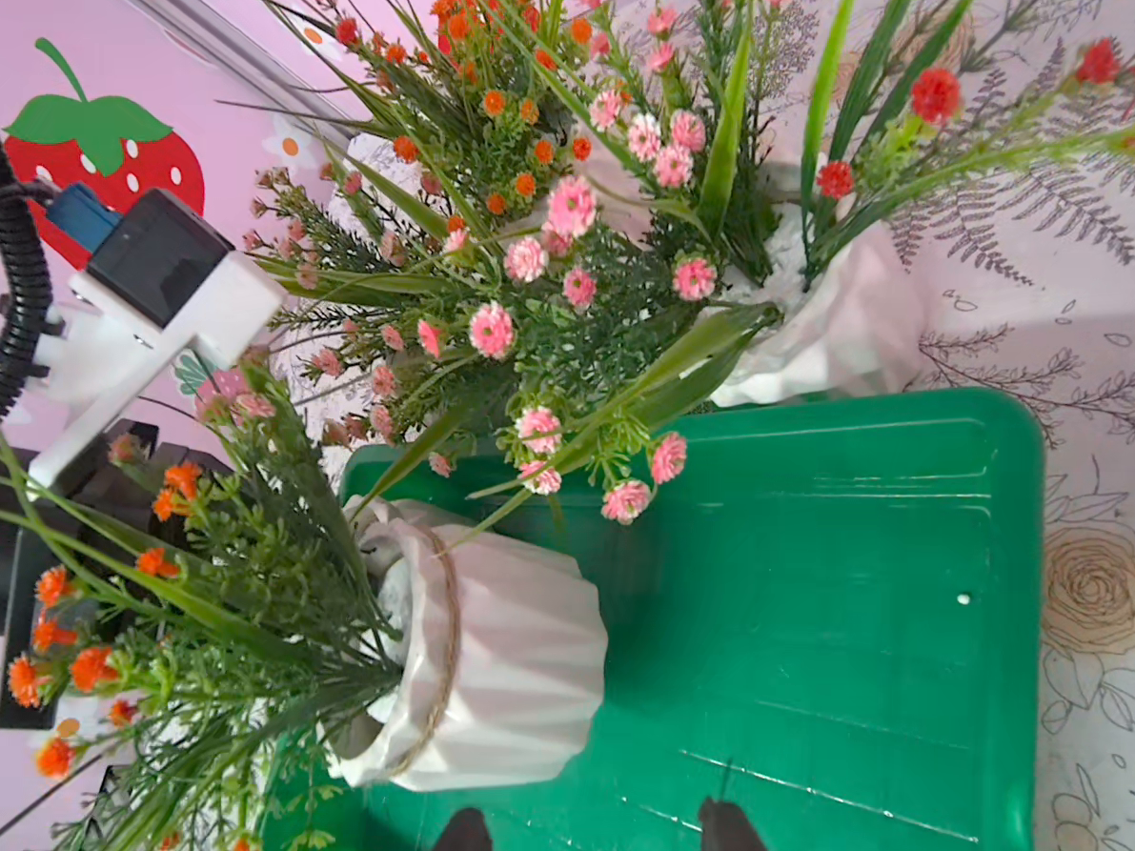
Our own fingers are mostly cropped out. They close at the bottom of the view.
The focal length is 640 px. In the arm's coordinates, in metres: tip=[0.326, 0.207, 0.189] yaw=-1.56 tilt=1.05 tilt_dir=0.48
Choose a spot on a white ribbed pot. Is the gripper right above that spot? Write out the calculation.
White ribbed pot: pixel (484, 719)
Spot straight below the gripper: (911, 822)
Offset right in the image: about -0.091 m
Offset up in the image: about 0.026 m
Image right, in the arm's axes = (cos(yaw), sin(yaw)) = (cos(-1.56), sin(-1.56)) = (0.011, -1.000)
Image up, in the arm's axes = (-sin(yaw), cos(yaw)) = (1.000, 0.011)
Move = offset right * image right + offset up * image up = -0.091 * (0.011, -1.000) + 0.026 * (1.000, 0.011) = (0.025, 0.091) m
New position = tip + move = (0.326, 0.207) + (0.025, 0.091) = (0.351, 0.298) m
Distance to move = sqrt(0.025^2 + 0.091^2) = 0.094 m
Lined up (within 0.02 m)? 0.094 >= 0.02, so no
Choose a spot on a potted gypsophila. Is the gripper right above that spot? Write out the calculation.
Potted gypsophila: pixel (274, 643)
Spot straight below the gripper: (911, 822)
Offset right in the image: about -0.110 m
Offset up in the image: about 0.040 m
Image right, in the arm's axes = (cos(yaw), sin(yaw)) = (cos(-1.56), sin(-1.56)) = (0.011, -1.000)
Image up, in the arm's axes = (-sin(yaw), cos(yaw)) = (1.000, 0.011)
Move = offset right * image right + offset up * image up = -0.110 * (0.011, -1.000) + 0.040 * (1.000, 0.011) = (0.039, 0.110) m
New position = tip + move = (0.326, 0.207) + (0.039, 0.110) = (0.365, 0.317) m
Distance to move = sqrt(0.039^2 + 0.110^2) = 0.117 m
Lined up (within 0.02 m)? 0.117 >= 0.02, so no
